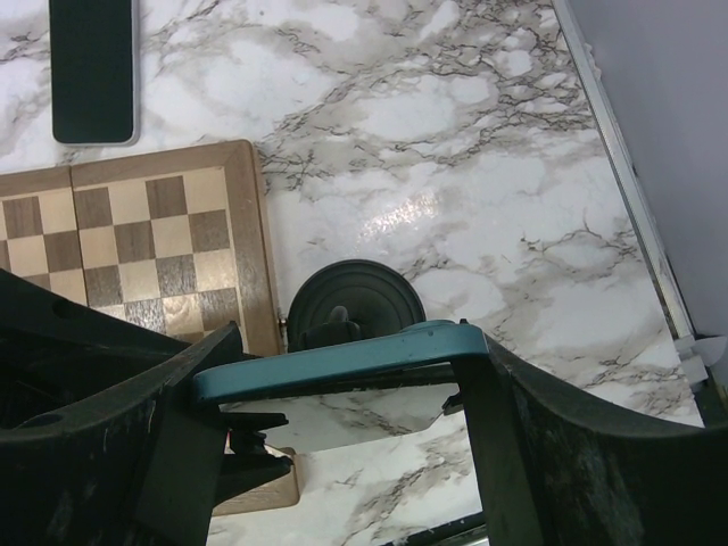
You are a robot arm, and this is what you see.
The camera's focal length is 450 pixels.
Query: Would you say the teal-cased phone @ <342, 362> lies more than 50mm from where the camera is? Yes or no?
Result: yes
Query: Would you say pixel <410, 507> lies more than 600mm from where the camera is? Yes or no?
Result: no
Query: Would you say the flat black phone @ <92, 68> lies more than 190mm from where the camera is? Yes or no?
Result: yes
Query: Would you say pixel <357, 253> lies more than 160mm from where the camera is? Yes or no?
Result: yes
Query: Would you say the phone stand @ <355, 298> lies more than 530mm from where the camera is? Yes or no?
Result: no
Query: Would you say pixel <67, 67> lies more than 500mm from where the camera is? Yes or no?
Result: no
